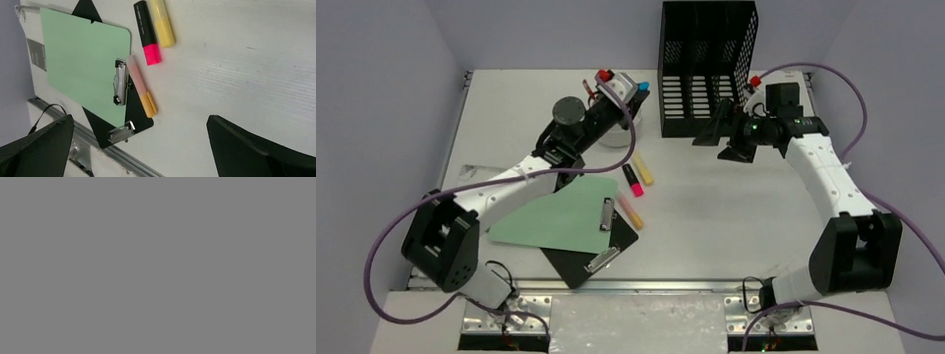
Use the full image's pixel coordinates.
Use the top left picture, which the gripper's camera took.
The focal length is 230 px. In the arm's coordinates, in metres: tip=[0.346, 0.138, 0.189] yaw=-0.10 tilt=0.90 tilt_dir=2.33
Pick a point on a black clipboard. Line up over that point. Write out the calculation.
Black clipboard: pixel (138, 120)
Spot straight below the gripper: (252, 68)
Gap right in the image ≈ -0.199 m
Gap up in the image ≈ -0.136 m
Image right, in the arm's axes = (cos(yaw), sin(yaw)) = (cos(-0.10), sin(-0.10)) = (0.995, -0.100)
Image up, in the arm's axes = (-sin(yaw), cos(yaw)) = (0.100, 0.995)
Move = gap right * image right + gap up * image up = -0.199 * (0.995, -0.100) + (-0.136) * (0.100, 0.995) = (-0.212, -0.115) m
Target = tip + move = (0.346, 0.138) + (-0.212, -0.115) = (0.134, 0.023) m
Distance to move = sqrt((-0.212)^2 + (-0.115)^2) = 0.241 m
Lined up before the move (within 0.02 m)? 0.241 >= 0.02, so no
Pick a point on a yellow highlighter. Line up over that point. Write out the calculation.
Yellow highlighter: pixel (158, 8)
Spot straight below the gripper: (252, 68)
Gap right in the image ≈ -0.138 m
Gap up in the image ≈ 0.075 m
Image right, in the arm's axes = (cos(yaw), sin(yaw)) = (cos(-0.10), sin(-0.10)) = (0.995, -0.100)
Image up, in the arm's axes = (-sin(yaw), cos(yaw)) = (0.100, 0.995)
Move = gap right * image right + gap up * image up = -0.138 * (0.995, -0.100) + 0.075 * (0.100, 0.995) = (-0.130, 0.088) m
Target = tip + move = (0.346, 0.138) + (-0.130, 0.088) = (0.216, 0.226) m
Distance to move = sqrt((-0.130)^2 + 0.088^2) = 0.157 m
Lined up before the move (within 0.02 m)? 0.157 >= 0.02, so no
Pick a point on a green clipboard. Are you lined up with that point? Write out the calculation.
Green clipboard: pixel (81, 60)
Spot straight below the gripper: (252, 68)
Gap right in the image ≈ -0.371 m
Gap up in the image ≈ -0.036 m (measured parallel to the ground, though from here the point appears above the landing spot)
Image right, in the arm's axes = (cos(yaw), sin(yaw)) = (cos(-0.10), sin(-0.10)) = (0.995, -0.100)
Image up, in the arm's axes = (-sin(yaw), cos(yaw)) = (0.100, 0.995)
Move = gap right * image right + gap up * image up = -0.371 * (0.995, -0.100) + (-0.036) * (0.100, 0.995) = (-0.373, 0.001) m
Target = tip + move = (0.346, 0.138) + (-0.373, 0.001) = (-0.027, 0.139) m
Distance to move = sqrt((-0.373)^2 + 0.001^2) = 0.373 m
Lined up (within 0.02 m)? 0.373 >= 0.02, so no
